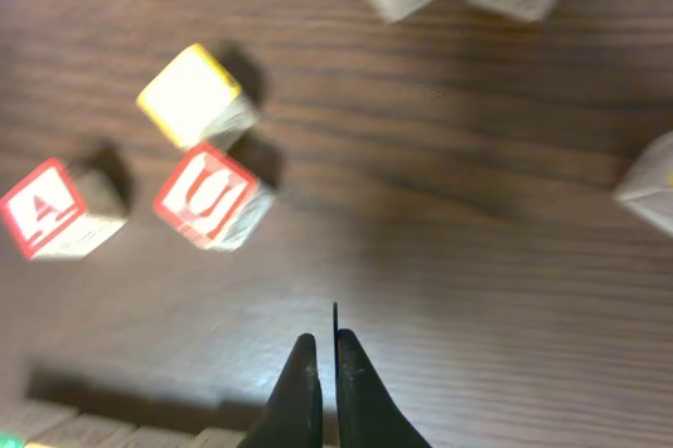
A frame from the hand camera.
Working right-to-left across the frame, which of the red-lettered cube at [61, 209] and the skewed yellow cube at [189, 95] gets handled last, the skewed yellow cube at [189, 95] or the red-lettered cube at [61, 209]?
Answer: The red-lettered cube.
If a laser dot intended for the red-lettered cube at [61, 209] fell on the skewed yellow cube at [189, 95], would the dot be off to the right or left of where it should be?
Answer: Right.
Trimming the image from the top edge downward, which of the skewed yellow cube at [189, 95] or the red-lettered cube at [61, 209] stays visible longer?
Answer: The red-lettered cube.
